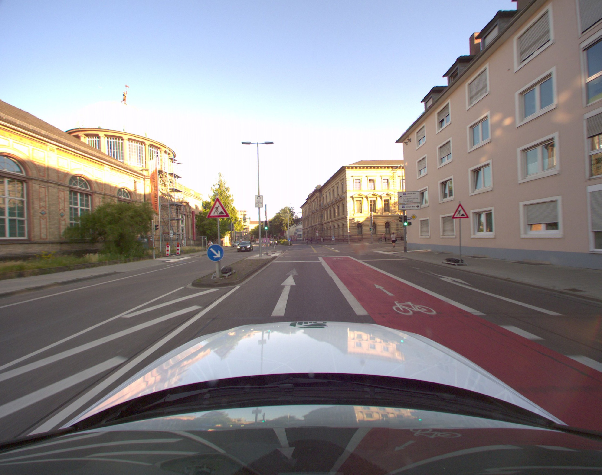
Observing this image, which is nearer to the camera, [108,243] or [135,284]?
[135,284]

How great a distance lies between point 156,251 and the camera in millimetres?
23354

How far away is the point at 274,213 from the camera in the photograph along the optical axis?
59390 mm

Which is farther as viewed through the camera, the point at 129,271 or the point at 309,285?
the point at 129,271

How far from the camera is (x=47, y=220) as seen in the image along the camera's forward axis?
57.3 ft

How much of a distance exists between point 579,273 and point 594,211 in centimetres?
248

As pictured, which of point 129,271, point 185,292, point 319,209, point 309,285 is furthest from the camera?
point 319,209

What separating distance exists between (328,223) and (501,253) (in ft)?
167

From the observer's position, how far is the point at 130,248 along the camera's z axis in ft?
61.1

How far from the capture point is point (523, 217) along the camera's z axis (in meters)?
10.9

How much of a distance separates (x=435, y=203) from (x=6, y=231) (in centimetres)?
3396

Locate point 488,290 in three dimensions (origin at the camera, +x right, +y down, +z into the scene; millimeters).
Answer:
(5096, 1480, 6263)

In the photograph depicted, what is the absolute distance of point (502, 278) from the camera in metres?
7.75

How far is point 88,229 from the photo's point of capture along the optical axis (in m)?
17.9

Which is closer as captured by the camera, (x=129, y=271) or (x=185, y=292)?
(x=185, y=292)

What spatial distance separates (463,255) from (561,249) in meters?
5.35

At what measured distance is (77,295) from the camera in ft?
23.3

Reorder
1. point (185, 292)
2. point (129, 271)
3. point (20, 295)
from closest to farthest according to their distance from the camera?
point (185, 292) → point (20, 295) → point (129, 271)

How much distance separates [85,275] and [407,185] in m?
25.3

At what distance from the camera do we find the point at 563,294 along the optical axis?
5.73 meters

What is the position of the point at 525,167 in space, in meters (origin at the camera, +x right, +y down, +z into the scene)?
(10.55, -3.26, 10.78)

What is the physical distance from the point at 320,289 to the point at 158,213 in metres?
22.9

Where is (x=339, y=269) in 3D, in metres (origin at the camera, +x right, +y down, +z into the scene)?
(1.61, 1.56, 10.53)
